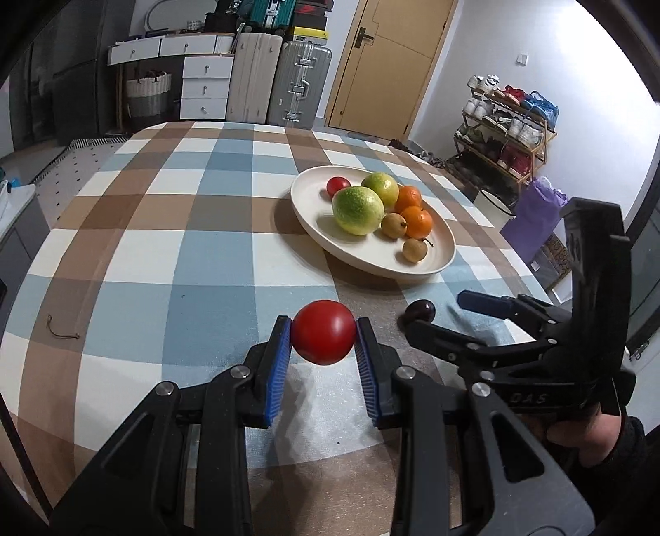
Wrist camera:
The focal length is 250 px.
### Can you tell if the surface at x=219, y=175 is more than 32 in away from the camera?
No

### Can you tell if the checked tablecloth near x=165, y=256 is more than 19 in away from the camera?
No

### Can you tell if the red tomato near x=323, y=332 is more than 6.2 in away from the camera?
No

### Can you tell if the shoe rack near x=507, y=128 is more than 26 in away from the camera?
Yes

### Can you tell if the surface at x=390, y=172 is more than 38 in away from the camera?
No

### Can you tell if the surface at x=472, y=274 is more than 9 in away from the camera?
Yes

